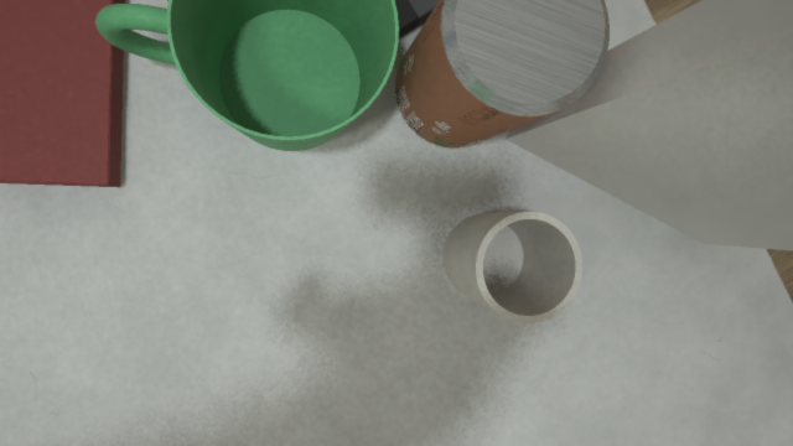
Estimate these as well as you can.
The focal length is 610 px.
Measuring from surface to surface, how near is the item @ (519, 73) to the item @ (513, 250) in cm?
3.7

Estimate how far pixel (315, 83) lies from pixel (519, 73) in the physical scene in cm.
14.1

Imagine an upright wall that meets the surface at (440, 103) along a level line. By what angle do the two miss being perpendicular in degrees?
90

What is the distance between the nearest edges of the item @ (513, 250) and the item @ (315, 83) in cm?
7.8

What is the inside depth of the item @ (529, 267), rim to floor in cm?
6.5

